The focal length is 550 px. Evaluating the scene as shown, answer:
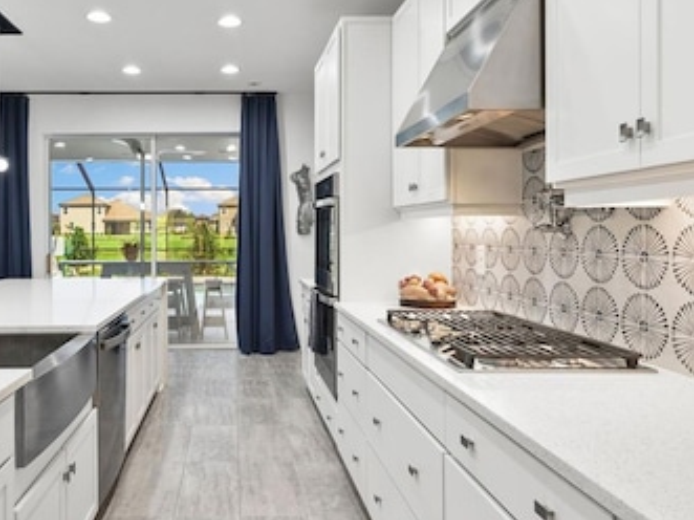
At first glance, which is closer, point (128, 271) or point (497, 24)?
point (497, 24)

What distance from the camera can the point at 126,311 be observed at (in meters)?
2.78

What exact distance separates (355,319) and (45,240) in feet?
14.6

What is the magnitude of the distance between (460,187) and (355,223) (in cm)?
80

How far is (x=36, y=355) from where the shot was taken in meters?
2.12

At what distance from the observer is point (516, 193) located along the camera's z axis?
252cm

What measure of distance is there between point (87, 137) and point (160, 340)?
2.79 meters

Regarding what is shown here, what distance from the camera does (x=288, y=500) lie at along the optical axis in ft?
8.82

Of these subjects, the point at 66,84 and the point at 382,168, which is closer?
the point at 382,168

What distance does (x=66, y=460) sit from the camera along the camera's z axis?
1.77 metres

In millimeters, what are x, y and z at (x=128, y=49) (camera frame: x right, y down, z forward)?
(-1812, -1757, 4228)

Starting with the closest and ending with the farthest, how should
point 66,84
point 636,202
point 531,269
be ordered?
point 636,202, point 531,269, point 66,84

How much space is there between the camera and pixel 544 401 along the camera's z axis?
1.37m

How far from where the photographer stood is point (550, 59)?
166 cm

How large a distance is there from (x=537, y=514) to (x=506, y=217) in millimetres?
1664

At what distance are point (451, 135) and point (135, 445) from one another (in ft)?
8.14

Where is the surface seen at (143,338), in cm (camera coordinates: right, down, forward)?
(-132, 51, 340)

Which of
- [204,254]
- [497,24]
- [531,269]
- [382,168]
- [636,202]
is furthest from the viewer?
[204,254]

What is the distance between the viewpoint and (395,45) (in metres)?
3.00

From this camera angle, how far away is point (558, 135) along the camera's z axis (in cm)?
163

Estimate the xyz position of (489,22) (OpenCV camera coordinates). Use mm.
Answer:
(430, -764, 1861)

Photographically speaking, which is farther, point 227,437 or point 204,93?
point 204,93

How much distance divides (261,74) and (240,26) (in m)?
1.26
